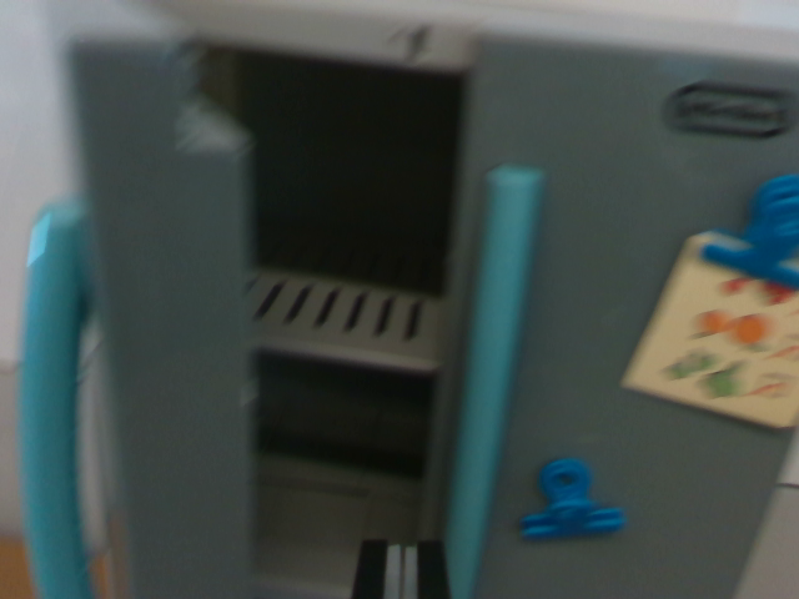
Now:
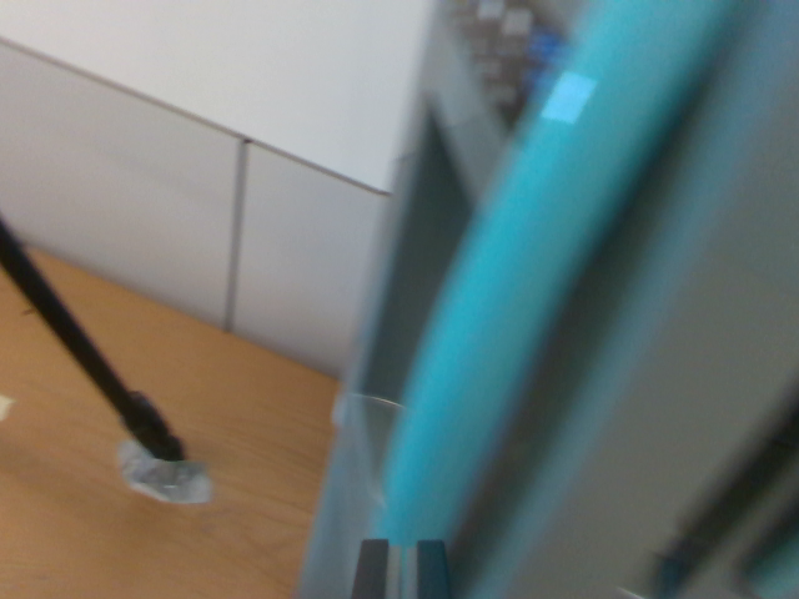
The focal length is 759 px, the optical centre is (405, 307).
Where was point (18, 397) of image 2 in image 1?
out of view
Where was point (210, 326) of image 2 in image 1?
hidden
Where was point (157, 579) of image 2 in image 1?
out of view
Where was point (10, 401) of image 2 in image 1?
out of view
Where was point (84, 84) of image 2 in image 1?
out of view
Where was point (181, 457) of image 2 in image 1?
out of view
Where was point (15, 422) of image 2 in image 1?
out of view
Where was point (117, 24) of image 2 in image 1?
out of view
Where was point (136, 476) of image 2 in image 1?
out of view
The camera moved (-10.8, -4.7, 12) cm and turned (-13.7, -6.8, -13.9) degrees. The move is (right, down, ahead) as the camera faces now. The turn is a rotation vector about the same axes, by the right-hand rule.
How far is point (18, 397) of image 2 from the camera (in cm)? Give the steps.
Match in image 1: out of view, so can't triangulate
Depth by eye ≈ 57.9 cm
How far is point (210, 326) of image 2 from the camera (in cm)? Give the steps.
Match in image 1: hidden, so can't triangulate
Depth by eye ≈ 68.5 cm
